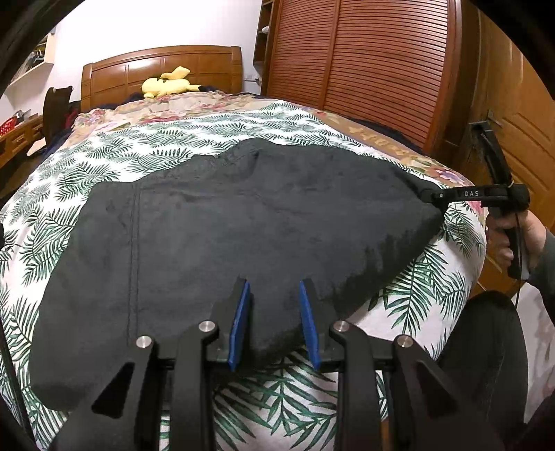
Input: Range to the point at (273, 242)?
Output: Approximately 167 millimeters.
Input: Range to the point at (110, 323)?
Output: Approximately 100 millimeters.
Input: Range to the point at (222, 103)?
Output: Approximately 1138 millimeters.
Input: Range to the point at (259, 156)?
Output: Approximately 326 millimeters.
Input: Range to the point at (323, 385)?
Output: Approximately 116 millimeters.
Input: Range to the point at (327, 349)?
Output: Approximately 70 millimeters.
